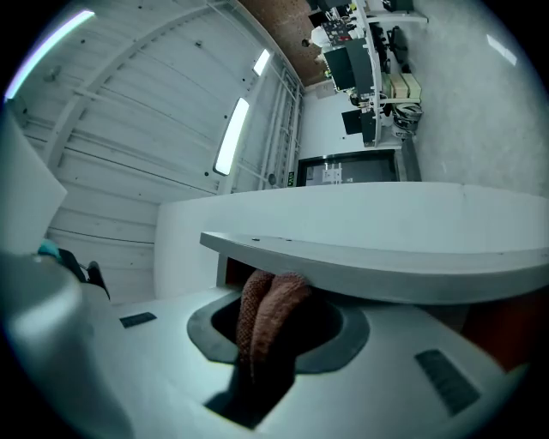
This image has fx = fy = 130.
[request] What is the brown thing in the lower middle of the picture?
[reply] It is a folded piece of brown, textured fabric, like a cloth or towel.
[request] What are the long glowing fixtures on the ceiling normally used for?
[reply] They are used to light up the room.
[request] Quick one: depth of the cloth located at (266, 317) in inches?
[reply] Around 2.5 in.
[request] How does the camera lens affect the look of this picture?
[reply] The wide-angle lens bends straight lines into curves and leaves the corners dark.
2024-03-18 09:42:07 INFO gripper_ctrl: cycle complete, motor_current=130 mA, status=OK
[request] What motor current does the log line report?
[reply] 130 mA
